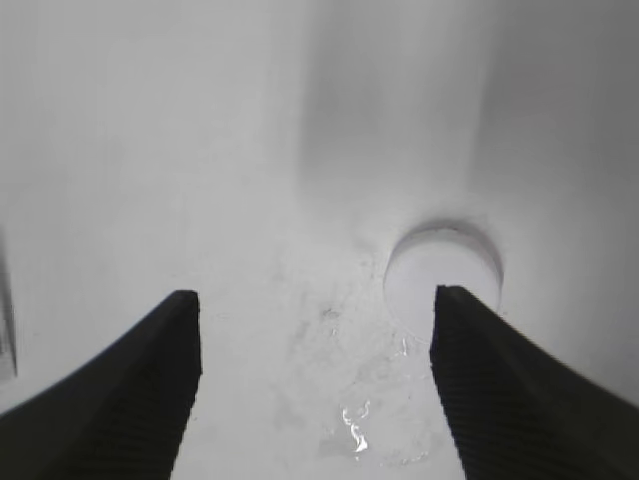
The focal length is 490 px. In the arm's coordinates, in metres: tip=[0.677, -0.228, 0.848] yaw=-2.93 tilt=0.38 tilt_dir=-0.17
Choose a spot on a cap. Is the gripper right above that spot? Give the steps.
Cap: pixel (443, 270)
Where the gripper would land: (376, 241)
Gap right in the image ≈ 0.025 m
Gap up in the image ≈ -0.007 m
Image right, in the arm's axes = (cos(yaw), sin(yaw)) = (cos(-2.93), sin(-2.93)) = (-0.978, -0.210)
Image up, in the arm's axes = (-sin(yaw), cos(yaw)) = (0.210, -0.978)
Move = gap right × image right + gap up × image up = 0.025 × (-0.978, -0.210) + (-0.007) × (0.210, -0.978) = (-0.026, 0.002) m
New position = tip + move = (0.677, -0.228) + (-0.026, 0.002) = (0.651, -0.226) m
Distance to move = √((-0.026)² + 0.002²) = 0.026 m
Lined up (within 0.02 m)? 0.026 ≥ 0.02, so no
